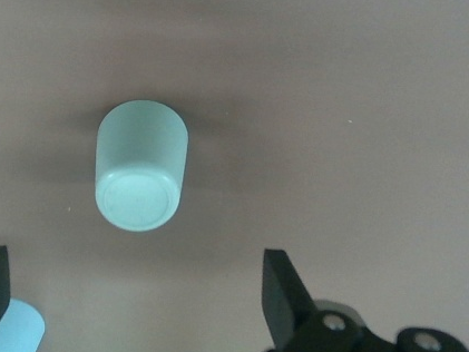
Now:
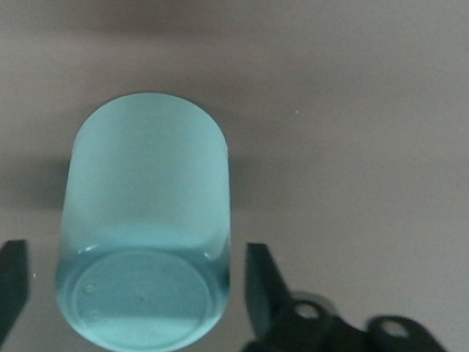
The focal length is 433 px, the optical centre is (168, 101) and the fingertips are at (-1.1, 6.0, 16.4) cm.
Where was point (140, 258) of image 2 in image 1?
[140, 180]
